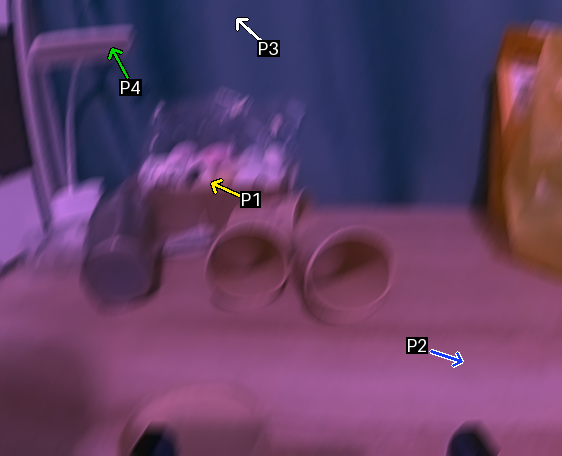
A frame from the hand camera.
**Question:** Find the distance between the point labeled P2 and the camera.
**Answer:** About 301 mm.

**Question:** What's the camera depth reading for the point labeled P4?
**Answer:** About 617 mm.

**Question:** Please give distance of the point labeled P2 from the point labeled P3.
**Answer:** About 600 mm.

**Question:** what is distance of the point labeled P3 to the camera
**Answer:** About 652 mm.

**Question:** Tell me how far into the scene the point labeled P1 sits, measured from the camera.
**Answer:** About 623 mm.

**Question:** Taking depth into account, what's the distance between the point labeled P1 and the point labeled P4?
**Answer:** About 280 mm.

